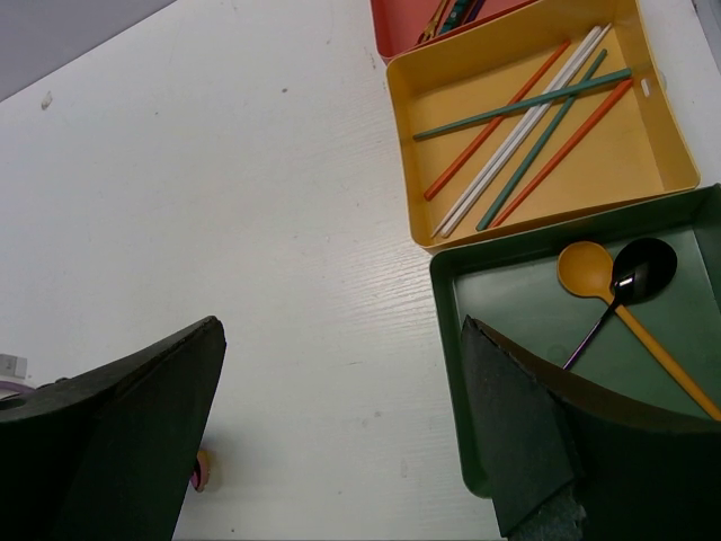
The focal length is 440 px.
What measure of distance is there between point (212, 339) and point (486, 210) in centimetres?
31.7

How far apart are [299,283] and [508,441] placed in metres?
0.38

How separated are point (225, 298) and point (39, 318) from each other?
0.34 metres

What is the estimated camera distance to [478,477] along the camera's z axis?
0.34 m

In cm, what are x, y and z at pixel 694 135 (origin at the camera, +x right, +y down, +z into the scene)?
(26.3, -11.1, 34.4)

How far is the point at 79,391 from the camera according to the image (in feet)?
0.27

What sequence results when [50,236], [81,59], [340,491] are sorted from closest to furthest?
[340,491] < [50,236] < [81,59]

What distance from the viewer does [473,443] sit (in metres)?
0.35

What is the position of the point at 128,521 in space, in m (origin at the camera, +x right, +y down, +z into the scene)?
(-0.047, 0.050, 0.089)

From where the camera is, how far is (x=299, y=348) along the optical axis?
1.483 ft

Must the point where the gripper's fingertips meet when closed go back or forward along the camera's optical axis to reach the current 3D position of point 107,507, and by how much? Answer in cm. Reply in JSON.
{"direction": "back", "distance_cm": 6.8}

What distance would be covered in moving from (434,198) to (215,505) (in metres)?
0.39

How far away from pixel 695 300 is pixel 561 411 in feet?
1.07

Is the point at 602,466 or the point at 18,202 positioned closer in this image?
the point at 602,466

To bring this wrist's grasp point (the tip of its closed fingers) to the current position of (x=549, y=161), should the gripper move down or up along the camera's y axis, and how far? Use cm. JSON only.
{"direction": "up", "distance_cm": 11.7}

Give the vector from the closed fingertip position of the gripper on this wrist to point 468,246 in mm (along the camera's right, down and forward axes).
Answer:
(90, -41, 194)

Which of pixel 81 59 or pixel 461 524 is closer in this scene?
pixel 461 524

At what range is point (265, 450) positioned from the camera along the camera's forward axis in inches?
17.63

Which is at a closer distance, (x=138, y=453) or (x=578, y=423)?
(x=578, y=423)

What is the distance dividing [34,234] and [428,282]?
623mm

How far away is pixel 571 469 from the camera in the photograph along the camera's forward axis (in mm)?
72

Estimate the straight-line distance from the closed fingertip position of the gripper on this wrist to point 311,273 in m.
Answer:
0.32

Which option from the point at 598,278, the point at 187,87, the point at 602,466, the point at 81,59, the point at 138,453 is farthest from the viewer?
the point at 81,59

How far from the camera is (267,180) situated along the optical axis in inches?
19.89

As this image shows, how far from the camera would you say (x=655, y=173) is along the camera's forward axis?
348mm

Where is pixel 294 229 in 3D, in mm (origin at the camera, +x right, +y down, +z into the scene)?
(-72, -52, 479)

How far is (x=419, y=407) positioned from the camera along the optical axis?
0.39 m
